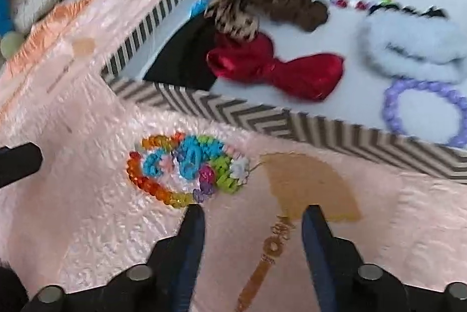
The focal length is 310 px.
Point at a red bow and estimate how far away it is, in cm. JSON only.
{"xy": [313, 77], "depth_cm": 20.6}
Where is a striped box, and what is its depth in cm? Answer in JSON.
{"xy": [459, 165], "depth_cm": 13.9}
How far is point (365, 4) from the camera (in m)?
0.257
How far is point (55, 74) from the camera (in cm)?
36.6
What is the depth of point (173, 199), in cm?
19.8
